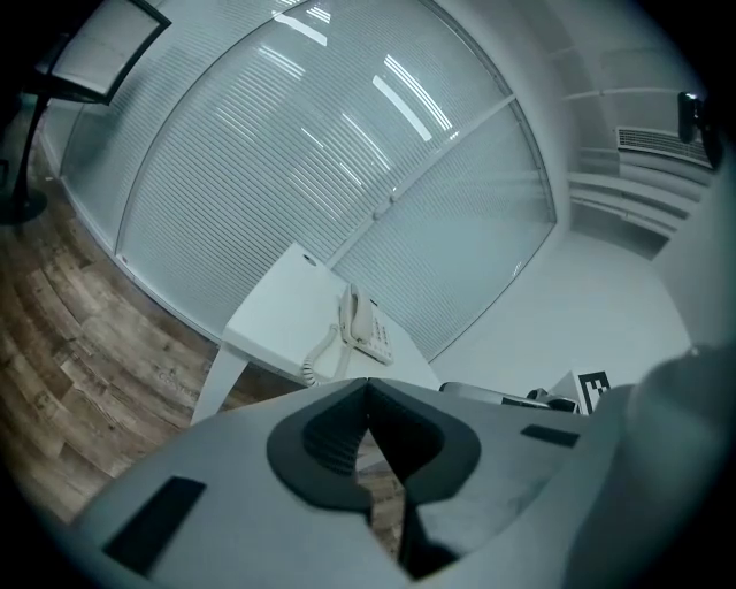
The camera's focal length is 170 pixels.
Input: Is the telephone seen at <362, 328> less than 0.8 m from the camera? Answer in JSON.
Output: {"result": true}
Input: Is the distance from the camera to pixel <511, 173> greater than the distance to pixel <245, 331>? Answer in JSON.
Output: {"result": true}
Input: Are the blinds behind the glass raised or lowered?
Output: Lowered
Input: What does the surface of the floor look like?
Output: It has a brown wood-grain plank pattern.
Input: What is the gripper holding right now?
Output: Nothing
